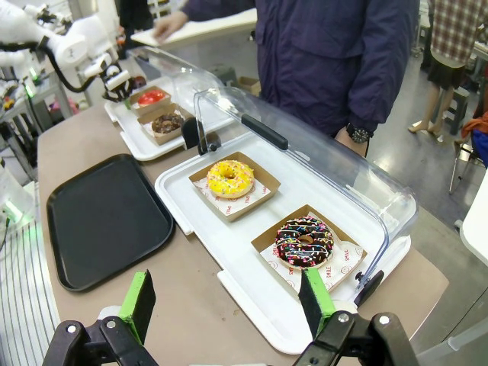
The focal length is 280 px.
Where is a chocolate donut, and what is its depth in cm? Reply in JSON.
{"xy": [303, 240], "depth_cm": 41.1}
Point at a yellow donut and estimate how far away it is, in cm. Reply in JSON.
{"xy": [229, 178], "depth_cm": 53.3}
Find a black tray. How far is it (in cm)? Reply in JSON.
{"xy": [109, 219], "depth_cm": 52.3}
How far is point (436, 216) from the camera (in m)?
1.401
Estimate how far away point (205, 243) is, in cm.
44.6
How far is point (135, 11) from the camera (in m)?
1.986
